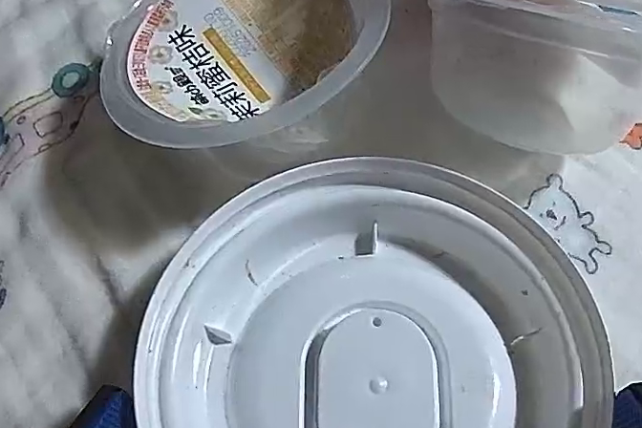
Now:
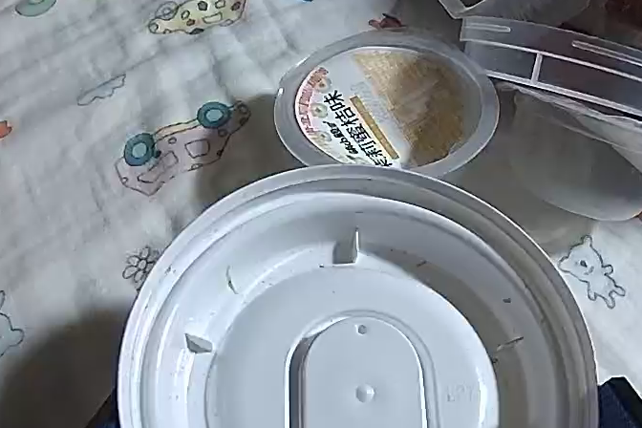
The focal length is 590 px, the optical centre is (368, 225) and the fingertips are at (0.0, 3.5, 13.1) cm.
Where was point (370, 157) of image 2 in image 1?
[227, 106]
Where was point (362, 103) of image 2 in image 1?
[219, 36]
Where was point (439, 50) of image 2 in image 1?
out of view
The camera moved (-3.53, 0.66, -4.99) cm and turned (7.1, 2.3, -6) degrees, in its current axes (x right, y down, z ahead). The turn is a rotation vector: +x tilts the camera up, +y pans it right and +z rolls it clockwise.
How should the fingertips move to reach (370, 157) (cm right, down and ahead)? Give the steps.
Match in image 1: (227, 106)
Lens distortion: small
With the camera's turn undone = (227, 106) rotated by (-7.1, -2.3, 6) degrees = (214, 165)
Disparity in x = 214 - 370 = -156 px
Pixels from centre = 214 - 368 = -154 px
Depth = (focal length · move right - pixels from centre · move ahead) / disparity = (590 · (-3.53) - (-154) · (-4.99)) / (-156) = (-2082.7 - 768.46) / (-156) = -2851.16 / (-156) = 18.3 cm
Right of the camera = (x - centre x) · depth / focal length = (370 - 368) · 18.3 / 590 = 0.1 cm
Down from the camera = (y - centre y) · depth / focal length = (157 - 225) · 18.3 / 590 = -2.1 cm
Offset = (right, down, depth) - fingertips = (0.1, -2.1, 18.3) - (0.0, 3.5, 13.1) = (0.1, -5.6, 5.2) cm
Between the fingers? no
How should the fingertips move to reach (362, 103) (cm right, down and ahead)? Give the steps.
Match in image 1: (219, 36)
Lens distortion: large, but it mostly cancels out here
With the camera's turn undone = (219, 36) rotated by (-7.1, -2.3, 6) degrees = (215, 97)
Disparity in x = 215 - 362 = -147 px
Pixels from centre = 215 - 368 = -153 px
Depth = (focal length · move right - pixels from centre · move ahead) / disparity = (590 · (-3.53) - (-153) · (-4.99)) / (-147) = (-2082.7 - 763.47) / (-147) = -2846.17 / (-147) = 19.4 cm
Right of the camera = (x - centre x) · depth / focal length = (362 - 368) · 19.4 / 590 = -0.2 cm
Down from the camera = (y - centre y) · depth / focal length = (103 - 225) · 19.4 / 590 = -4.0 cm
Offset = (right, down, depth) - fingertips = (-0.2, -4.0, 19.4) - (0.0, 3.5, 13.1) = (-0.2, -7.5, 6.3) cm
Between the fingers? no
